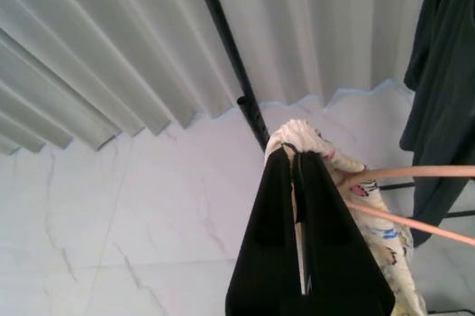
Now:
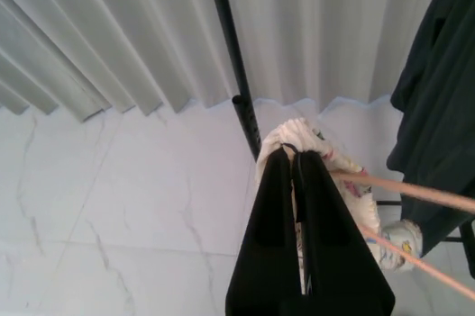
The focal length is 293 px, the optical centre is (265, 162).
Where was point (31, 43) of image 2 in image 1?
[40, 82]
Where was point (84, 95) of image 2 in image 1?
[95, 125]
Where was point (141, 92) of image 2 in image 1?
[148, 113]
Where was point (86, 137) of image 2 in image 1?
[102, 164]
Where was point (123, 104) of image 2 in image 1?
[132, 128]
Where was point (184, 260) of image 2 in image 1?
[212, 269]
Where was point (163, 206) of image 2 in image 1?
[184, 220]
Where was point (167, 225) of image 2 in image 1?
[190, 238]
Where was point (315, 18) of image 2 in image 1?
[305, 15]
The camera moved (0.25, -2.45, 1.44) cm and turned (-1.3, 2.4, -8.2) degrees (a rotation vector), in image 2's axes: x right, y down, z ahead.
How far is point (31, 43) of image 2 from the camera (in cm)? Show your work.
Match in image 1: (40, 82)
Lens distortion: too large to triangulate
Depth ≈ 128.9 cm
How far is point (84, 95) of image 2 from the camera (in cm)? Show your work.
Match in image 1: (95, 125)
Lens distortion: small
With the camera's turn undone = (95, 125) rotated by (1.3, -2.4, 8.2) degrees = (85, 92)
Disparity in y = 92 - 95 = -3 px, too small to triangulate
Depth ≈ 159.2 cm
